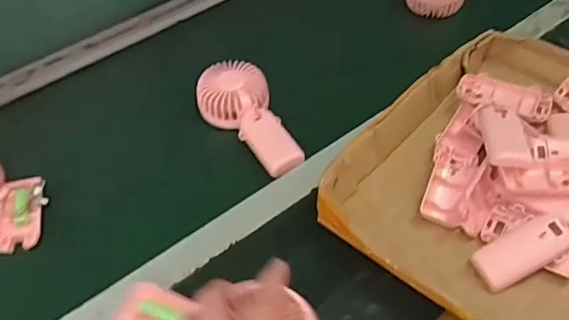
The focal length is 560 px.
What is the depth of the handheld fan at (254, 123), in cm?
67.0
